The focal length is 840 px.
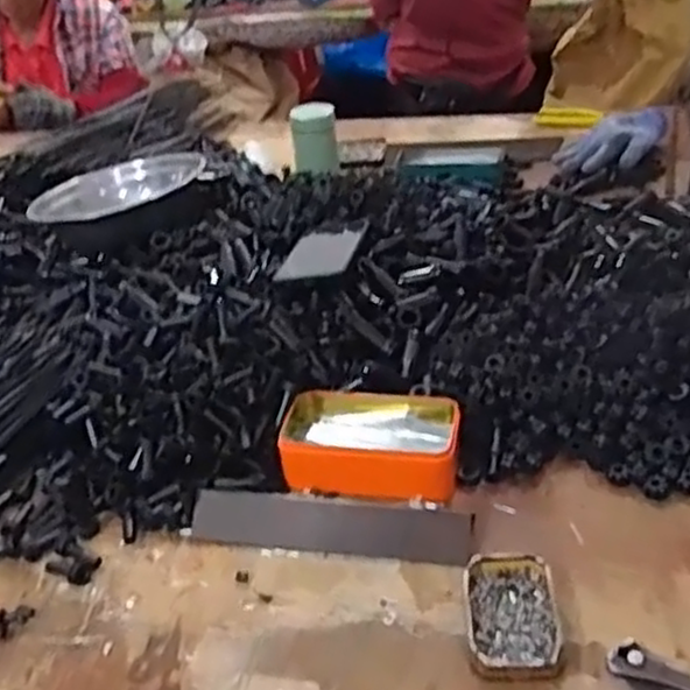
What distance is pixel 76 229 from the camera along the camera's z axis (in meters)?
1.038

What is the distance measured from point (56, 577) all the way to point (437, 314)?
15.95 inches

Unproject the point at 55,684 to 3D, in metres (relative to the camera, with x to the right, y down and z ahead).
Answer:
(-0.194, 0.227, 0.563)

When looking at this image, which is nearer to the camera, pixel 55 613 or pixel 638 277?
pixel 55 613

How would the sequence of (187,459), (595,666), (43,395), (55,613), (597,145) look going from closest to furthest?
(595,666) < (55,613) < (187,459) < (43,395) < (597,145)

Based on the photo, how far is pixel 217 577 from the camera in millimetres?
628

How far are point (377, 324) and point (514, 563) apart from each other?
0.274 metres

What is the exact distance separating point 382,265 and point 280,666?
425mm

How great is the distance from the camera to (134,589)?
626mm

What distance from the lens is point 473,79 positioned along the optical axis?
1878mm

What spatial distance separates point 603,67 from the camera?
200.9cm

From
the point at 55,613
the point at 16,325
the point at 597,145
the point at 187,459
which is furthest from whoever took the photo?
the point at 597,145

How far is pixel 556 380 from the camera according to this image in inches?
28.23

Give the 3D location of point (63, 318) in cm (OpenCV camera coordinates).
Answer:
(-30.1, -2.8, 89.4)

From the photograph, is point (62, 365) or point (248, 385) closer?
point (248, 385)

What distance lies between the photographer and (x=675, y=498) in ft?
2.099

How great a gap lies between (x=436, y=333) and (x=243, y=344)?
7.06 inches

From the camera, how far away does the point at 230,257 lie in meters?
0.883

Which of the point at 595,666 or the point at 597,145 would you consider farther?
the point at 597,145

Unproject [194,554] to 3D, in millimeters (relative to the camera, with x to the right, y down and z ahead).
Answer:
(-117, 162, 651)

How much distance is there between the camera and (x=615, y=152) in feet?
3.646

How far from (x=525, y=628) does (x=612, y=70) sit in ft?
5.711

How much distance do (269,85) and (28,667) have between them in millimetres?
2141
